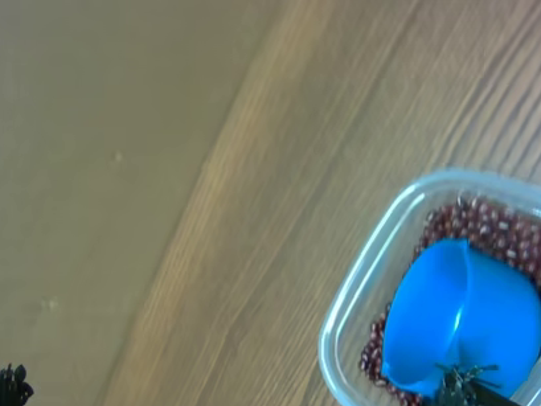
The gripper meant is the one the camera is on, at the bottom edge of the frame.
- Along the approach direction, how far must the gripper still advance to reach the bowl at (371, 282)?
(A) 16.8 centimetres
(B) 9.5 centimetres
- A
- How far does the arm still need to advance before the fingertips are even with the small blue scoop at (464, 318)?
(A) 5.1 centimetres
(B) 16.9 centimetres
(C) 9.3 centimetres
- C
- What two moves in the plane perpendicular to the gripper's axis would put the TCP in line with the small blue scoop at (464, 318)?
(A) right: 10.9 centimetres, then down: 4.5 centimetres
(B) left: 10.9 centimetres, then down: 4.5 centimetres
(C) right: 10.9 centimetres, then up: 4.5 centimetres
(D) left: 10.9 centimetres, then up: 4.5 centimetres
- A
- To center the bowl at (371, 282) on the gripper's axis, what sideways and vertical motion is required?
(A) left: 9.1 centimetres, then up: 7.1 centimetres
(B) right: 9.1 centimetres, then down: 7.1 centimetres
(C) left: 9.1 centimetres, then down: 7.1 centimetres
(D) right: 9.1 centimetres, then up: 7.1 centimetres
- B
